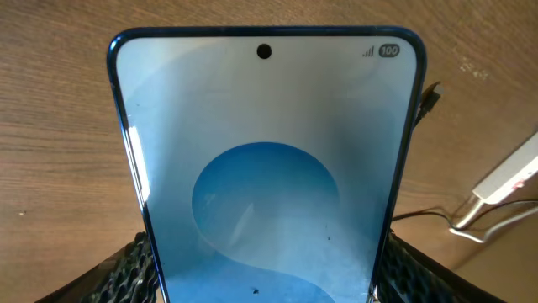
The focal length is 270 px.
- gripper tip distance to the phone at (267, 110) (centimeters): 5.1
